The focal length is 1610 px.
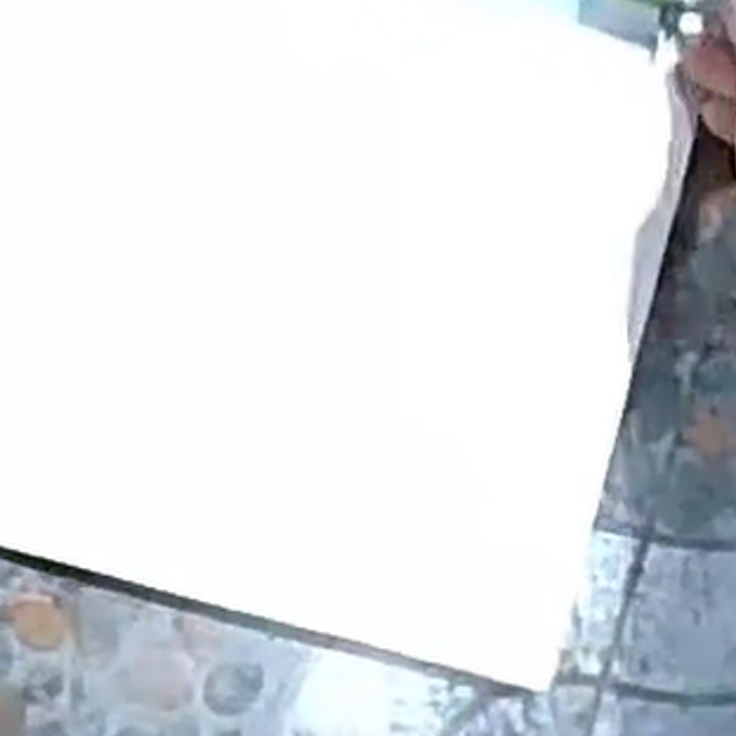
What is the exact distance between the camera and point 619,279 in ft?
1.882

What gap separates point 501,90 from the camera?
56.5cm

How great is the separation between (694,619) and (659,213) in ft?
0.477

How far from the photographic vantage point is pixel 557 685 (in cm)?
58.1

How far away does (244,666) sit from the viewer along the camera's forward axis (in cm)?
55.2

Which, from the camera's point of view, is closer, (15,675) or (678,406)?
(15,675)

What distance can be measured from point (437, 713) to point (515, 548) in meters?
0.064

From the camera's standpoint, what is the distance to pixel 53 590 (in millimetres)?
538

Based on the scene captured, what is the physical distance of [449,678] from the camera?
1.875 feet

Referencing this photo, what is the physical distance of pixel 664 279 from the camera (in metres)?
0.579

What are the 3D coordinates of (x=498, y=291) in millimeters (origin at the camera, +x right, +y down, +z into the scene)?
(46, -27, 575)

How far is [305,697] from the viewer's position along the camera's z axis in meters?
0.559

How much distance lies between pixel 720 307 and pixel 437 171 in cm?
11.3

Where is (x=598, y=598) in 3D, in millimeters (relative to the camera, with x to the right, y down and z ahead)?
(81, 82, 583)

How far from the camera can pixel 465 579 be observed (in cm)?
57.5

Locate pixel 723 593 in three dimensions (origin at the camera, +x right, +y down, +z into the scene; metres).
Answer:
(0.127, 0.081, 0.593)

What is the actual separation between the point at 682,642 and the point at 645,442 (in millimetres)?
74

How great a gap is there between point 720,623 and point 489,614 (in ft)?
0.282

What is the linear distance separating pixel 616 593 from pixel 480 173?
0.515 feet
